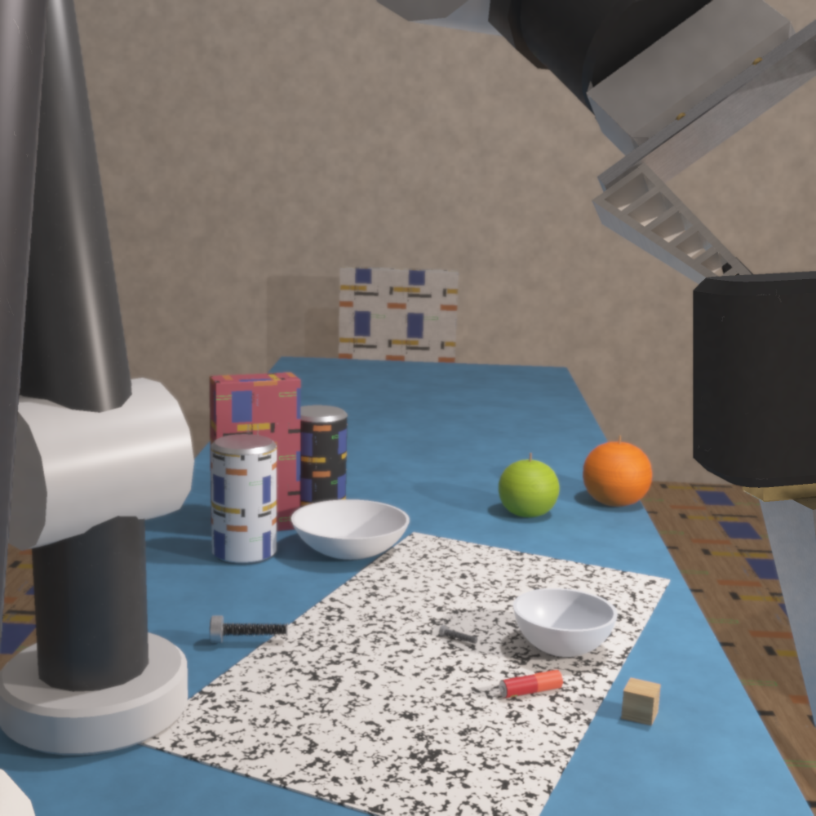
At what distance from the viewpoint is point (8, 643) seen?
263.3 cm

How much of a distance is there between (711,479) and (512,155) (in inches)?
57.49

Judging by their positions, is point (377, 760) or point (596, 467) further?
point (596, 467)

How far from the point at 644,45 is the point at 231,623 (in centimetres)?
63.4

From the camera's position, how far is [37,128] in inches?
10.89

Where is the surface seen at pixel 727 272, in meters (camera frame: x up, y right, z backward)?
(0.047, 0.110, -0.367)

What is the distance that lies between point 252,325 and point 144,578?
11.115ft

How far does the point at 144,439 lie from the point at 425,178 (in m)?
3.336

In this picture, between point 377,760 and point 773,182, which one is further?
point 773,182

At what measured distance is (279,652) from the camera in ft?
2.922

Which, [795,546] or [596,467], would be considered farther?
[596,467]

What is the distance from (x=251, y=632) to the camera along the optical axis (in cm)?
90.1

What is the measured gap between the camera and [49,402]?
705mm

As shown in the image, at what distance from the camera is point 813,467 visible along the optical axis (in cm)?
25.2

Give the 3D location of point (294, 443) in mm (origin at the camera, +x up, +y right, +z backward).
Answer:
(-39, -124, -1162)

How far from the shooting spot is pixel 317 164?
3948mm

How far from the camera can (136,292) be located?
4101 millimetres
